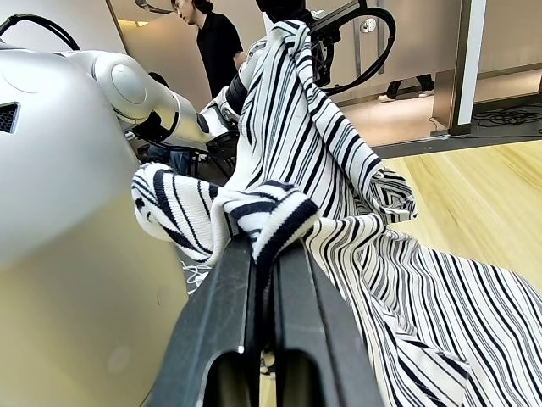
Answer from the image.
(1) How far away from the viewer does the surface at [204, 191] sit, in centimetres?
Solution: Approximately 9.7 centimetres.
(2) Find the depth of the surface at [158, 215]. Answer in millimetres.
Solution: Somewhere near 97 millimetres.
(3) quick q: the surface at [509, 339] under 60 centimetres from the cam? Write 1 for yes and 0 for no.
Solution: 1
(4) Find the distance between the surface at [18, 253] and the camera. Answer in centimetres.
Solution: Somewhere near 15.7 centimetres.
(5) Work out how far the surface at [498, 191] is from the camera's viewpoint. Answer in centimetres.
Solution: That's 44.4 centimetres.
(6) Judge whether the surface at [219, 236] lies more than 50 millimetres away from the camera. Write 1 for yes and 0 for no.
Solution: 1
